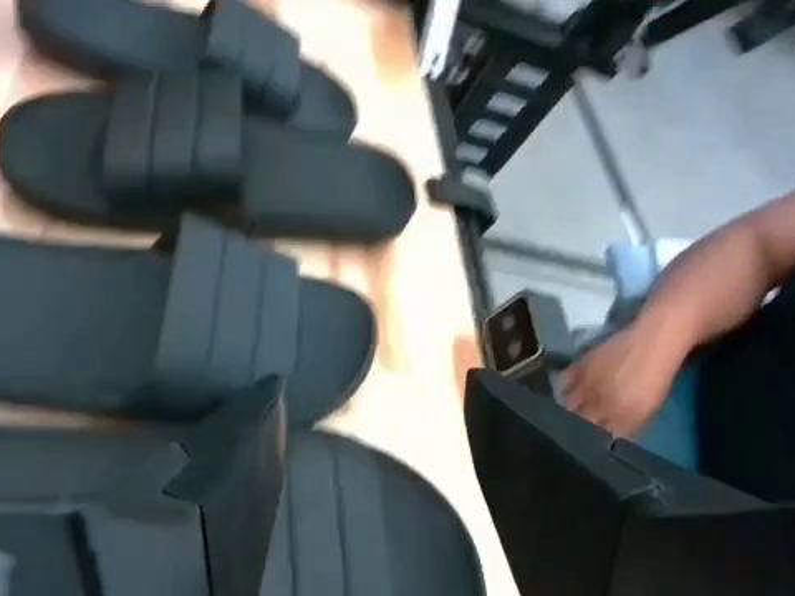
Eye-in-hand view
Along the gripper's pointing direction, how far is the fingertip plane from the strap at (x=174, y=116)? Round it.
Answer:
22 cm
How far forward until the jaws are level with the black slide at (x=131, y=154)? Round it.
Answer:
20 cm
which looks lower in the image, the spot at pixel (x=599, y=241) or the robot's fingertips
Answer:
the robot's fingertips
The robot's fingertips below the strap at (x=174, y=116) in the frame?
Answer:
yes
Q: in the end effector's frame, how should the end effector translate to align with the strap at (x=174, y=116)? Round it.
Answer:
left: 10 cm; up: 5 cm
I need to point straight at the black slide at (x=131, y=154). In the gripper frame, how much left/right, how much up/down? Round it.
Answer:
left: 12 cm; up: 3 cm
